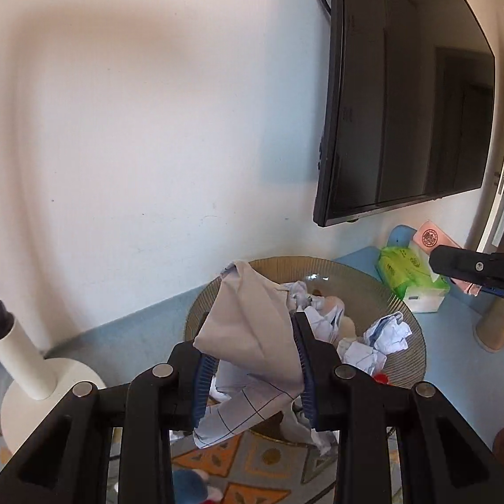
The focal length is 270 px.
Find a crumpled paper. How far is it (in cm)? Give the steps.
Pixel: (251, 331)
Opposite edges: (205, 354), (299, 354)
Span in pixels = 299 - 205 = 94 px
Actual span: about 3.4 cm
Depth = focal length * actual span / span in pixels = 270 * 3.4 / 94 = 9.8 cm
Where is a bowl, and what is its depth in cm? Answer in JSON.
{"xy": [410, 313], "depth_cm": 28.6}
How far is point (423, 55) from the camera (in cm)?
26.0
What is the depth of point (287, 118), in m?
0.32
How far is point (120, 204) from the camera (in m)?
0.26
